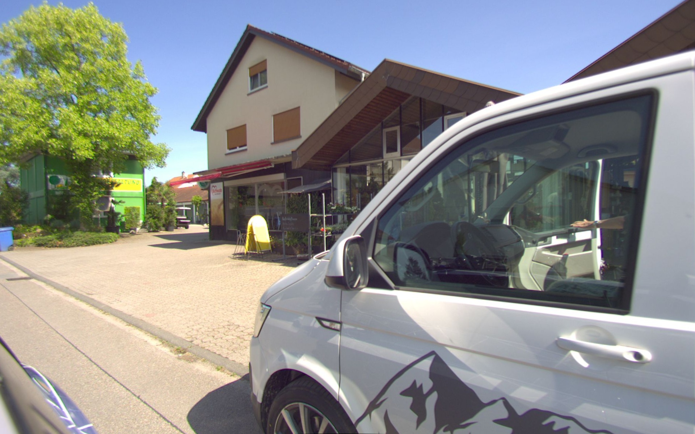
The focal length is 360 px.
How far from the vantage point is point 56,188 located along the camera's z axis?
23.8 metres

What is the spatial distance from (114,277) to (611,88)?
11.5m

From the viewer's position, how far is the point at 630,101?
3.33ft

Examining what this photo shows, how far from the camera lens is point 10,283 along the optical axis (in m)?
9.65

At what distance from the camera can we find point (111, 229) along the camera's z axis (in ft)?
82.0

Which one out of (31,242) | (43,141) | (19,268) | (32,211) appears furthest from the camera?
(32,211)

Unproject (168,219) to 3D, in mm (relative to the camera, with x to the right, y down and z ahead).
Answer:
(-13625, 266, 28346)

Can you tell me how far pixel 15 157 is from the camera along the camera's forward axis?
1719 cm

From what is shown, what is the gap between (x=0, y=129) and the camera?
1877 centimetres

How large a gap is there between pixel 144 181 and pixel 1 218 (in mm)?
8595

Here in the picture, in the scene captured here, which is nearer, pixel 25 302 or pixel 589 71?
pixel 589 71

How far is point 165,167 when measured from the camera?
22709 millimetres

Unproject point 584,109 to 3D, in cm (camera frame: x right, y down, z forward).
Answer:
(73, -31, 108)

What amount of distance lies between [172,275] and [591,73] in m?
10.6

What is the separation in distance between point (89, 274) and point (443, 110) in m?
12.4

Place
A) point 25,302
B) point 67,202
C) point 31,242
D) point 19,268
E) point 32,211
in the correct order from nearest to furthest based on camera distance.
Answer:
point 25,302 < point 19,268 < point 31,242 < point 67,202 < point 32,211

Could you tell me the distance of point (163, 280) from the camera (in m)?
9.22

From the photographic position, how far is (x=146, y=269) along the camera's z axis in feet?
36.9

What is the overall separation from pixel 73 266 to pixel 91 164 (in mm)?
9353

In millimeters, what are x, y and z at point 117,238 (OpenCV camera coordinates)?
(-15592, 1518, 25061)

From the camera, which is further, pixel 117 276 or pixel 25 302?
pixel 117 276

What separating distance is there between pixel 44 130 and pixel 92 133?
2.59 metres
